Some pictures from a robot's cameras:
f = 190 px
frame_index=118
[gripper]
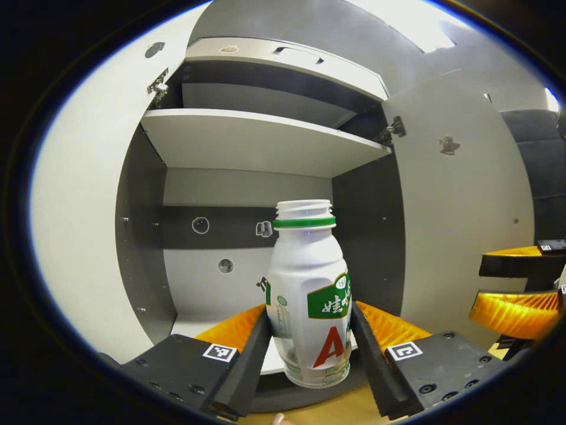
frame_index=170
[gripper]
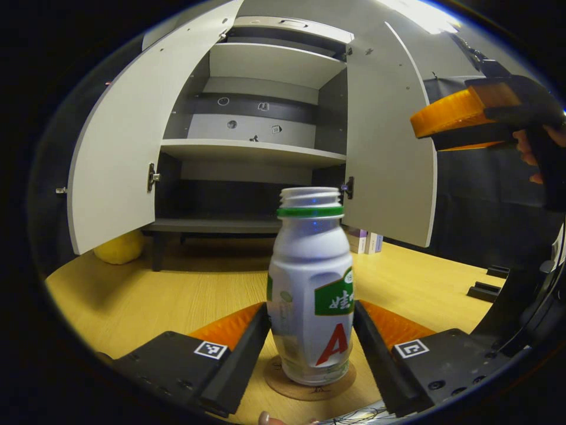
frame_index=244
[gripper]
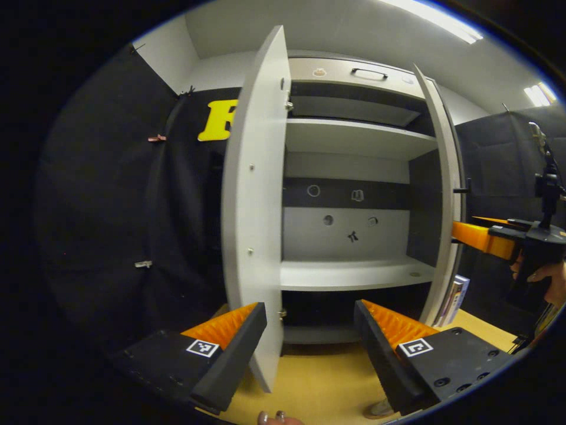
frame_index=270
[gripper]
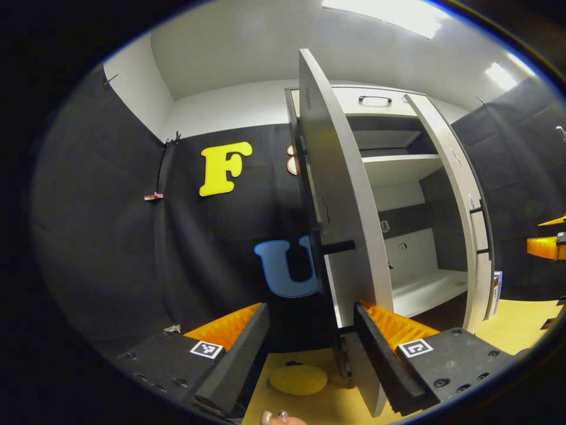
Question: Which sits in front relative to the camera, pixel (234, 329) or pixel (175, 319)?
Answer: Pixel (234, 329)

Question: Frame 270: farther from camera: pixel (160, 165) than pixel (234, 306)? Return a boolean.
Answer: True

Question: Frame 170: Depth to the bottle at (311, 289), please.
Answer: 8.6cm

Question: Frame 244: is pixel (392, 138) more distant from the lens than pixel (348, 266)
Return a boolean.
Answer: False

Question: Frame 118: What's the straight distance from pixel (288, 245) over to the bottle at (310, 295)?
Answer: 3.4cm

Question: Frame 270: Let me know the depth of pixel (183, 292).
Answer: 68.3cm

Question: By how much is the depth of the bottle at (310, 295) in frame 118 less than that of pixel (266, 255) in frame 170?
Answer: 49.3cm

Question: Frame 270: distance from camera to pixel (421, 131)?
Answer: 50.2cm

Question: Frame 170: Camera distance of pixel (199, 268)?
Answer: 44.5cm

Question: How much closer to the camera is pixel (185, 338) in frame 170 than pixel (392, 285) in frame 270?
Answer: 49.1cm

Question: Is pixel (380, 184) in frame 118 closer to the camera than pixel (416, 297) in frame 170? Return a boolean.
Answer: False

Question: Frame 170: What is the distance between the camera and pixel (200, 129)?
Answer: 59.3cm

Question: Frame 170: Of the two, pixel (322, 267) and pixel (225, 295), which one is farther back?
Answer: Pixel (225, 295)

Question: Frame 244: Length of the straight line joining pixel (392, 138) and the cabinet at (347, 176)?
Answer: 24.9cm

